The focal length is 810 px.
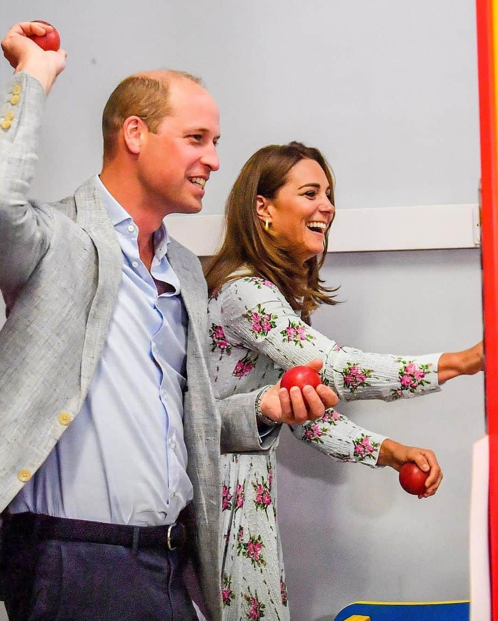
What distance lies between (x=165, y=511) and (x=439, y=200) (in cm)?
128

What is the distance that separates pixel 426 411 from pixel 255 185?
2.65ft

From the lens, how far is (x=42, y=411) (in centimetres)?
128

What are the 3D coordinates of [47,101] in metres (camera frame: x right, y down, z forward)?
(-0.66, -0.68, 2.64)

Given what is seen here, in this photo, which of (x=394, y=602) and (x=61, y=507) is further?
(x=394, y=602)

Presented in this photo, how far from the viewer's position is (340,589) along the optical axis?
7.75 feet

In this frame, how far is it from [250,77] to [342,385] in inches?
42.9

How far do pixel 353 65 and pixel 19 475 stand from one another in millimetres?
1617

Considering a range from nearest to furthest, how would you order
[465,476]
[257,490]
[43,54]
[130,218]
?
[43,54], [130,218], [257,490], [465,476]

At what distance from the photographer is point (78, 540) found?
1340 millimetres

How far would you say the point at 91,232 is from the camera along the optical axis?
1433 millimetres

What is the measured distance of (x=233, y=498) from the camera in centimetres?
191

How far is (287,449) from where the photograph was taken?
2.42 meters

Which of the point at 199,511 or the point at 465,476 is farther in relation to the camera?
the point at 465,476

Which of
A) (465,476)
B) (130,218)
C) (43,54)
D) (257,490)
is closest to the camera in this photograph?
(43,54)

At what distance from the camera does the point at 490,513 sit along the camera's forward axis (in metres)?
0.77

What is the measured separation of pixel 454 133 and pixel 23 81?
1419 millimetres

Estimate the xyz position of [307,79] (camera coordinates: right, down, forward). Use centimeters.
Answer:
(17, -68, 240)

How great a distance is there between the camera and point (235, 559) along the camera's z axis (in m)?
1.88

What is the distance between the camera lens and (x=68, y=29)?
259 cm

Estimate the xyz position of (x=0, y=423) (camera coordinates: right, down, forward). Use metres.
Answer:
(-0.38, 0.17, 1.25)

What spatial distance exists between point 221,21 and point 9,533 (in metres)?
1.69
